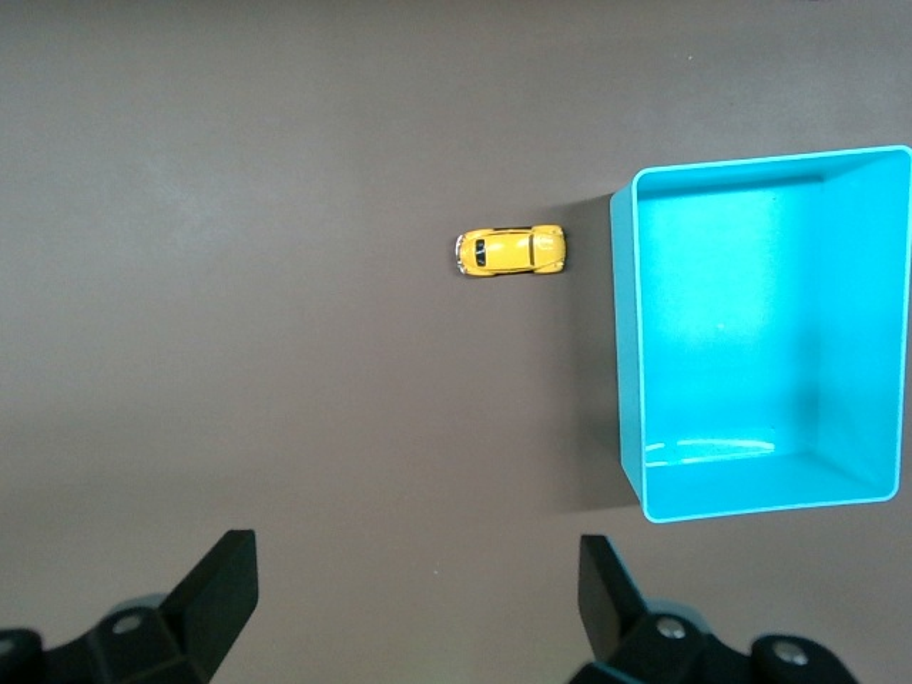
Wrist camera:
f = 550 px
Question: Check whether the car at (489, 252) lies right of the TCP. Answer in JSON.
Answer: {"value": true}

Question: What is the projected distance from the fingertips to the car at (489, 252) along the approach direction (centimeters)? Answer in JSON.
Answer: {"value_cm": 40.8}

